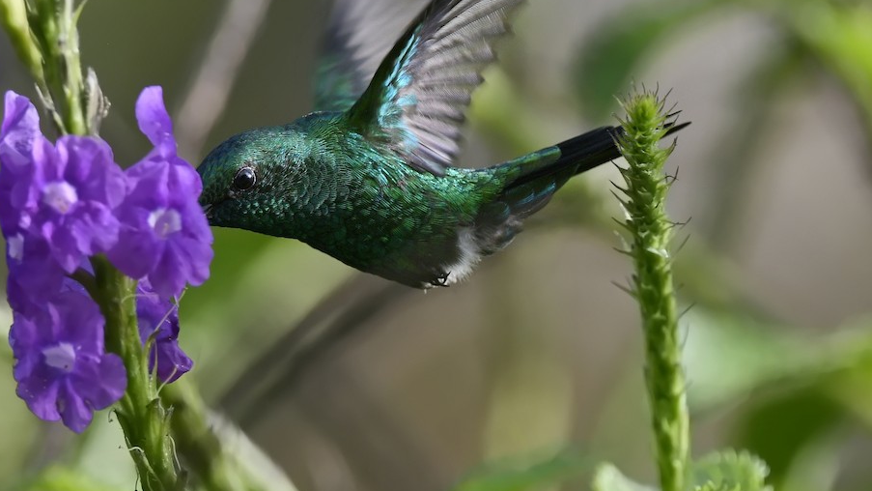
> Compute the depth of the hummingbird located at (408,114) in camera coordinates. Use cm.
35.5
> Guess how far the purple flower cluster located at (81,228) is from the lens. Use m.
0.263
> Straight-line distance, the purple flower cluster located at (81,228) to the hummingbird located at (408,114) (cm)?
10.5
